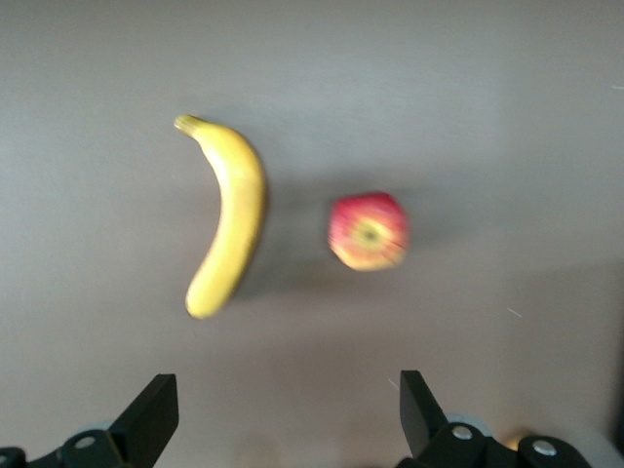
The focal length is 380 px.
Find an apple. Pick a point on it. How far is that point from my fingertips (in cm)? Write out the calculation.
Where the fingertips would meet: pixel (291, 381), depth ≈ 16.4 cm
Apple: pixel (369, 230), depth ≈ 30.7 cm
Forward = object depth - fingertip depth = 30.7 - 16.4 = 14.3 cm
Right of the fingertips ≈ 5.4 cm
Down from the fingertips ≈ -6.8 cm
Distance = sqrt(forward^2 + right^2 + down^2) = sqrt(14.3^2 + 5.4^2 + (-6.8)^2) = 16.7 cm
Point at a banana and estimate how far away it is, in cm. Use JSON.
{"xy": [227, 219], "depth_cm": 33.6}
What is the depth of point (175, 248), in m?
0.377
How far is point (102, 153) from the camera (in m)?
0.357
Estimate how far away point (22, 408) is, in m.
0.428
